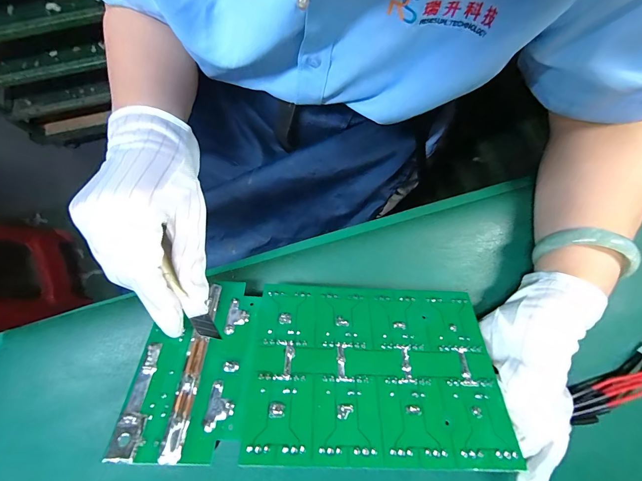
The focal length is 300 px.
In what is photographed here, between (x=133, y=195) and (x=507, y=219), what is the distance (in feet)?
1.081

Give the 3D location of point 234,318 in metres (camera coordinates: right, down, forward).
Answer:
(-0.070, 0.063, 0.246)

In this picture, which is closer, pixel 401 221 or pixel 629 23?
pixel 629 23

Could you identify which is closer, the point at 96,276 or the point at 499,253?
the point at 499,253

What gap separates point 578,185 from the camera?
27.4 cm

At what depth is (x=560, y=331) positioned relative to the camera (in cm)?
23.8

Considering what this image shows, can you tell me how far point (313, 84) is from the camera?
296 mm

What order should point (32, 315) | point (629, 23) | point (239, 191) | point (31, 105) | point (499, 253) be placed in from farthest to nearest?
point (31, 105) > point (32, 315) > point (239, 191) > point (499, 253) > point (629, 23)

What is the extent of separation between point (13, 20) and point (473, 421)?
1146 millimetres

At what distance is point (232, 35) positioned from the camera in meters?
0.255

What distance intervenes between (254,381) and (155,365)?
0.242 ft

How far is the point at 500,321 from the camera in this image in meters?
0.250

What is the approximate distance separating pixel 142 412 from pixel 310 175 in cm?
28.5

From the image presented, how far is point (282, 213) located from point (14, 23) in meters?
0.851

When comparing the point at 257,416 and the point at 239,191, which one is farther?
the point at 239,191

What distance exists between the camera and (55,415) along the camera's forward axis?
0.947 ft

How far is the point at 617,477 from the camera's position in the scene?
0.957 ft

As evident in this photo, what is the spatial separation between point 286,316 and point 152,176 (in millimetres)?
142

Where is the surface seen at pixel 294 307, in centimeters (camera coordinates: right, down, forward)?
(-2.2, 5.7, 25.5)

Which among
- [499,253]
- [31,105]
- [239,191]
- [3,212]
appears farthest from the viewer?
[3,212]

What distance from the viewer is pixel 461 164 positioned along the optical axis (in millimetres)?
739

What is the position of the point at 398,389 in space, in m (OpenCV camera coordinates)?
(0.056, 0.108, 0.221)

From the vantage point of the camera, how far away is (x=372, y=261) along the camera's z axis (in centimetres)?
30.6
